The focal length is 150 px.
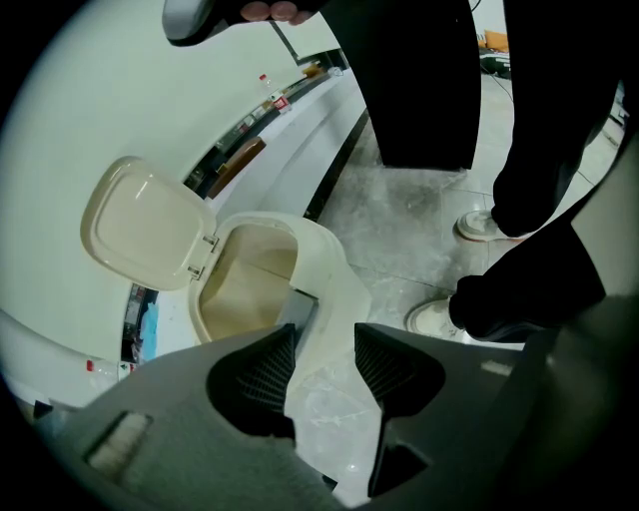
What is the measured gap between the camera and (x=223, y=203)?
1.152 feet

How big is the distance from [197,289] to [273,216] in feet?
0.670

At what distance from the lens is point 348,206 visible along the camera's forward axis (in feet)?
2.224

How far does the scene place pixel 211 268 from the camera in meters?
0.244

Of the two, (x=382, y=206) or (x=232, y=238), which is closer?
(x=232, y=238)

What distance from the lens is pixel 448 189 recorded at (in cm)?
47.6

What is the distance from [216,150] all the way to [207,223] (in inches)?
18.32

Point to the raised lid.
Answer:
[141, 225]

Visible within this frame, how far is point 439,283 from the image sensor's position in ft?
1.255

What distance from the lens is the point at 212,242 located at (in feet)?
0.804

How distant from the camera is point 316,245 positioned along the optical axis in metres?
0.130

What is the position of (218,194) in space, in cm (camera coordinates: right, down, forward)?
(-34.4, -19.3, 42.8)

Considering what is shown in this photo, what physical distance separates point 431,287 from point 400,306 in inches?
4.40

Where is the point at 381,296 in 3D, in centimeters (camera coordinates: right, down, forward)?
(19.5, 14.6, 45.3)

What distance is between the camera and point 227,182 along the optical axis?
41.9cm

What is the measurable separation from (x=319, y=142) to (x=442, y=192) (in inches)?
22.67

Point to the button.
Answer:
(298, 312)

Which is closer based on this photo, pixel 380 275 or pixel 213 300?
pixel 213 300

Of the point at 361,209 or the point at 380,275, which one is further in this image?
the point at 361,209
